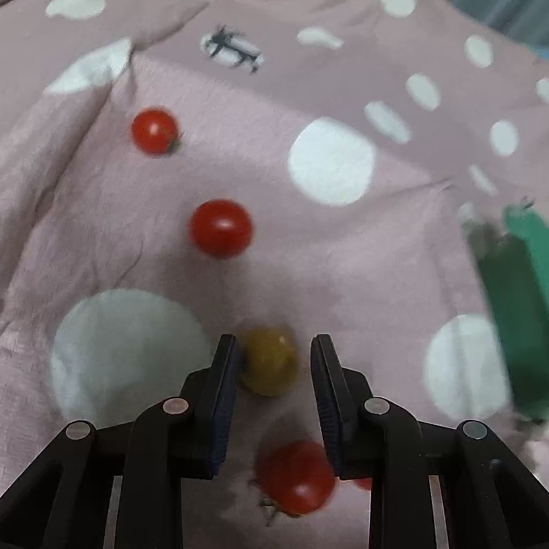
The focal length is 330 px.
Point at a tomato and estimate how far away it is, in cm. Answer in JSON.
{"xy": [220, 225], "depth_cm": 14.8}
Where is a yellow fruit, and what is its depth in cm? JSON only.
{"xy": [271, 360], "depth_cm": 12.5}
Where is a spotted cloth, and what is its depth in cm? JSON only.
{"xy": [30, 283], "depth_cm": 10.8}
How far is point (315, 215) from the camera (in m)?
0.212
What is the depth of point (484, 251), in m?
0.299
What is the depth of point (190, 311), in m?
0.142
